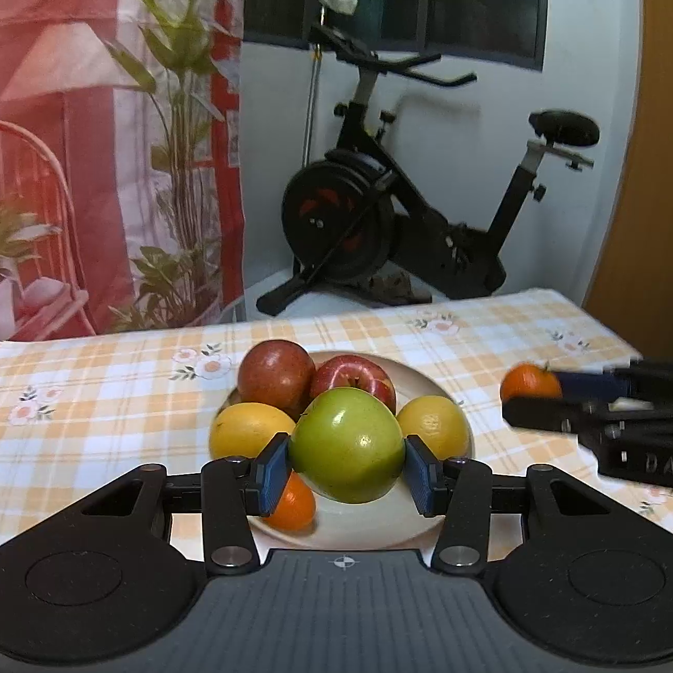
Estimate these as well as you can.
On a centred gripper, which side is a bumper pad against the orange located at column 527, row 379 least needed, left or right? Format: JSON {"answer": "left"}
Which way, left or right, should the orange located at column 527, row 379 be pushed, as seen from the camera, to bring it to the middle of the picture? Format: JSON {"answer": "left"}
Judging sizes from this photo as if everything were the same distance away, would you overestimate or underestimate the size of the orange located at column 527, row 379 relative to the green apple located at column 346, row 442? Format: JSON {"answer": "underestimate"}
